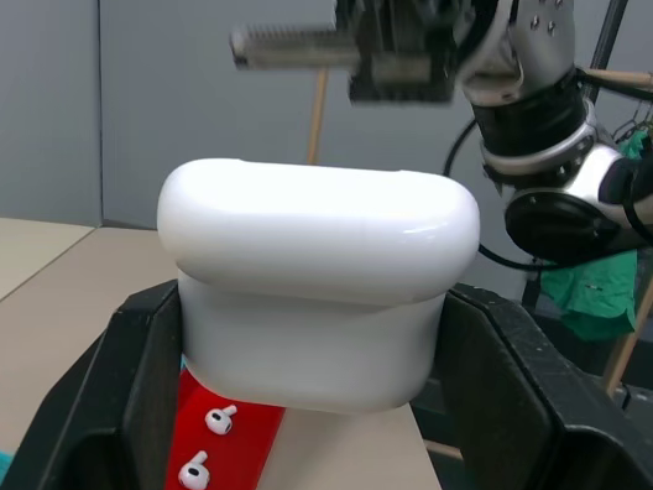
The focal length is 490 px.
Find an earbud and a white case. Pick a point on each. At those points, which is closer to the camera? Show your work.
Earbud: at (217, 420), depth ≈ 32.1 cm
White case: at (319, 271), depth ≈ 7.6 cm
Compare the depths: 7.6 < 32.1
Closer: white case
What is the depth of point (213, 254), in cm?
7.8
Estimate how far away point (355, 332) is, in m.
0.087
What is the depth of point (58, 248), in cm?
63.5
